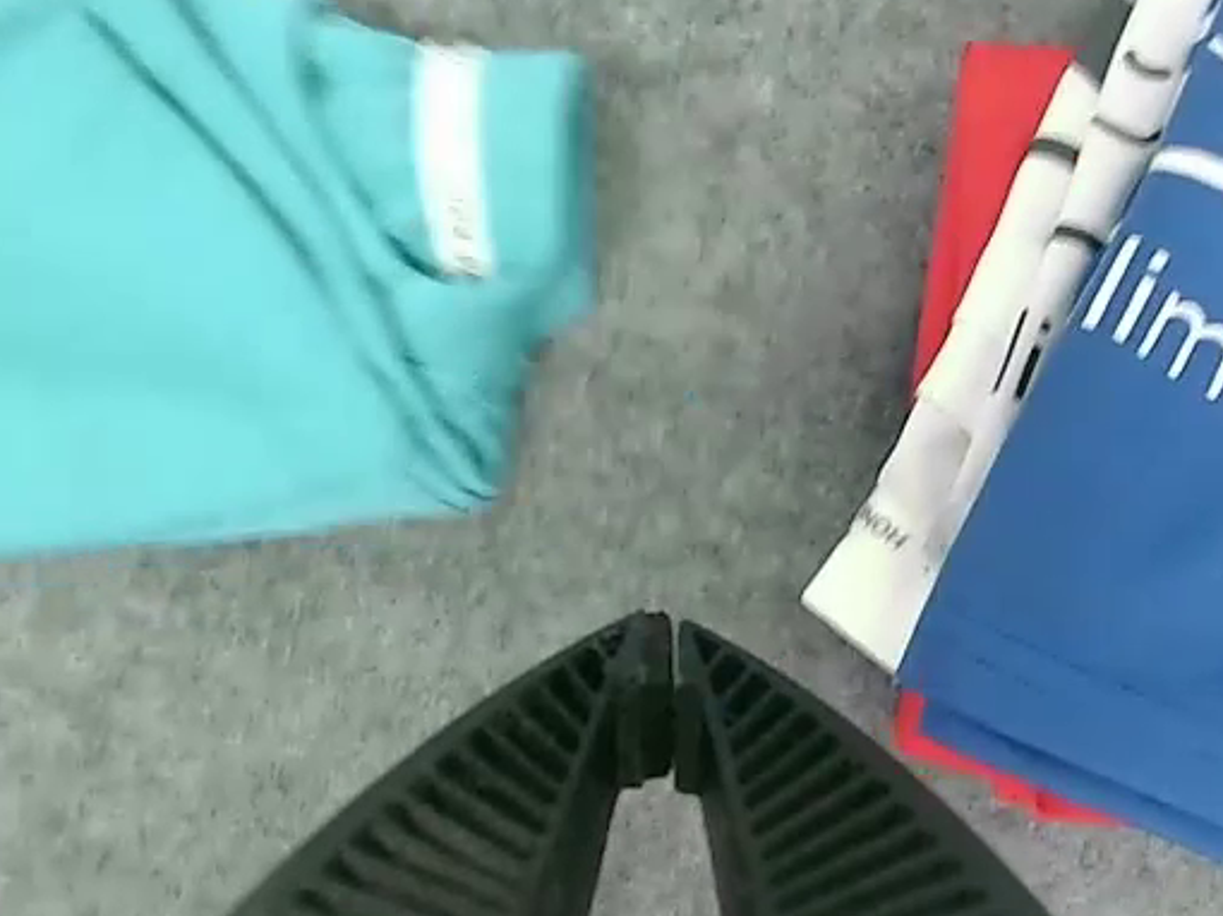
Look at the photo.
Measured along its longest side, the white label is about 0.045 m.
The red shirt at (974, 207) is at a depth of 0.235 m.
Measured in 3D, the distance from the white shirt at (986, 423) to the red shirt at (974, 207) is 0.049 m.
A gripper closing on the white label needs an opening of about 0.013 m.
